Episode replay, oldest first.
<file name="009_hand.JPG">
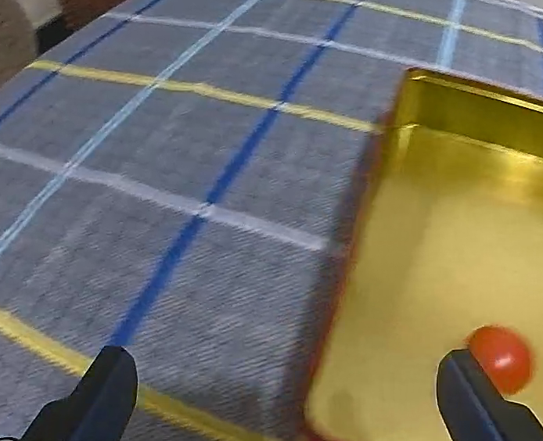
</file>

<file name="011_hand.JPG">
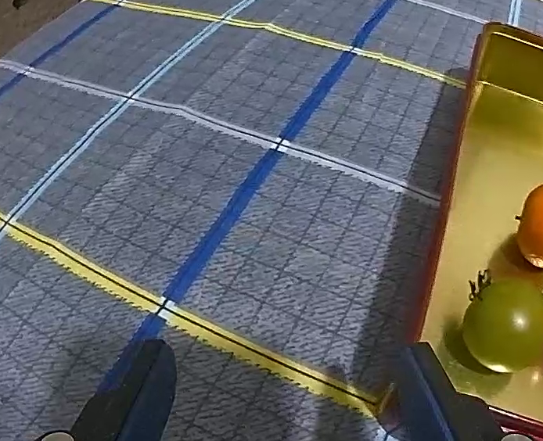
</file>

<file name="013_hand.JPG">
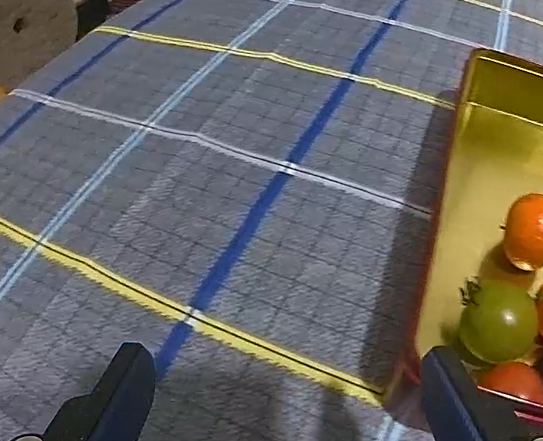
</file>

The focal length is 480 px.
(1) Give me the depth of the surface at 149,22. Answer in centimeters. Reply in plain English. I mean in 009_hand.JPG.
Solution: Approximately 44.3 centimetres.
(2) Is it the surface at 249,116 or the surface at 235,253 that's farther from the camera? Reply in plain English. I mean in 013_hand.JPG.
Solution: The farther one is the surface at 249,116.
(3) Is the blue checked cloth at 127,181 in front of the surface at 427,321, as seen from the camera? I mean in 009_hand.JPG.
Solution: no
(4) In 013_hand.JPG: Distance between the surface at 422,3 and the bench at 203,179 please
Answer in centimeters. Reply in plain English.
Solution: It's about 31.9 centimetres.
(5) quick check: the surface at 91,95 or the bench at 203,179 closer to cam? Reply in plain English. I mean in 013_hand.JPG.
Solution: The bench at 203,179, by the look of it.
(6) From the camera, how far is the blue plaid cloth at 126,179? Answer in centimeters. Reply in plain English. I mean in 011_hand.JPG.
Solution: That's 24.0 centimetres.
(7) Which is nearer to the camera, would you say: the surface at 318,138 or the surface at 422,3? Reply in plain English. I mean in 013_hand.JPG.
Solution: The surface at 318,138, I think.
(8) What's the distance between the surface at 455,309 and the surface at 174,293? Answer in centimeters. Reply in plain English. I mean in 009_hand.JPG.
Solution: Around 13.9 centimetres, point to point.
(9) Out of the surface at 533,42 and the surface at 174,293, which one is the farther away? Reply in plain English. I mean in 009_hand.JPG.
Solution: The surface at 533,42, by depth.
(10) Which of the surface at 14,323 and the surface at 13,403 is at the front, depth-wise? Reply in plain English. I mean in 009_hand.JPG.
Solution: It looks like the surface at 13,403 is nearer.
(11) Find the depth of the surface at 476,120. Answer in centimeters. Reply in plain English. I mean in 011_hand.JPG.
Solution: Around 26.5 centimetres.
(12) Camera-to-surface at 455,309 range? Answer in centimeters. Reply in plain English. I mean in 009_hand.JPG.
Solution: Roughly 22.1 centimetres from the viewpoint.
